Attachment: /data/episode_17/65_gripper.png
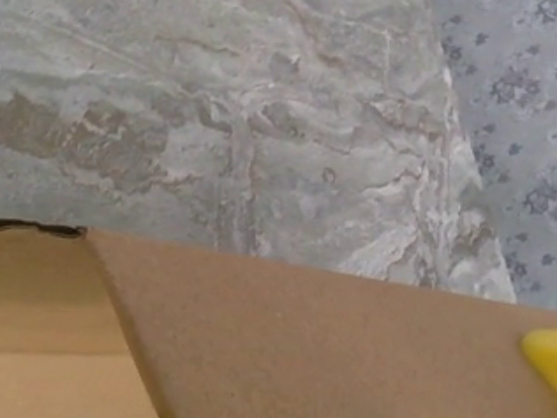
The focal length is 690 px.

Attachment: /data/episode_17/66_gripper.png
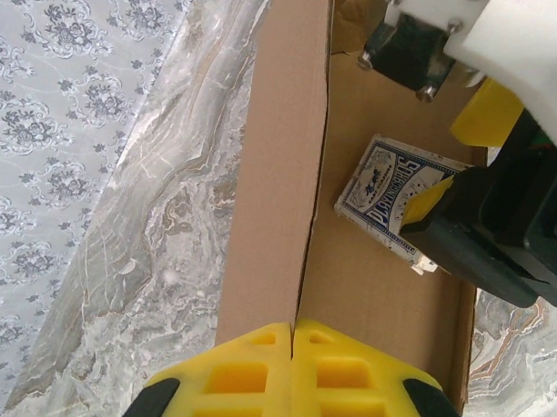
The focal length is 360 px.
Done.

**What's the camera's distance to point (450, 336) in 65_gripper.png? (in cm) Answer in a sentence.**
From where the picture was taken, point (450, 336) in 65_gripper.png is about 14.4 centimetres away.

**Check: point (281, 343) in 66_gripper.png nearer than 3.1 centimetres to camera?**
no

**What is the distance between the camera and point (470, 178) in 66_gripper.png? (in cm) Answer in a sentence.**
The estimated depth of point (470, 178) in 66_gripper.png from the camera is 12.0 centimetres.

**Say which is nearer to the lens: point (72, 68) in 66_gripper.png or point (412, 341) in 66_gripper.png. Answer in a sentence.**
Of the two, point (72, 68) in 66_gripper.png and point (412, 341) in 66_gripper.png, the one nearest the camera is point (412, 341) in 66_gripper.png.

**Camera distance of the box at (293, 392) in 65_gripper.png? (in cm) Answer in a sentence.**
The distance from the camera to the box at (293, 392) in 65_gripper.png is 9.5 centimetres.

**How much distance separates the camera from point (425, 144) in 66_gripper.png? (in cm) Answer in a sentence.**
The depth of point (425, 144) in 66_gripper.png is 26.0 centimetres.

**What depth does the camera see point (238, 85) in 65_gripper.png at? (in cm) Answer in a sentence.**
From the lens, point (238, 85) in 65_gripper.png is about 42.1 centimetres away.

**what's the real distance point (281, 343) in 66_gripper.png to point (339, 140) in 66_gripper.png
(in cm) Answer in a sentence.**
Measured in 3D, the distance from point (281, 343) in 66_gripper.png to point (339, 140) in 66_gripper.png is 23.0 centimetres.

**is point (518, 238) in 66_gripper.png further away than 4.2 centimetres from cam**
yes

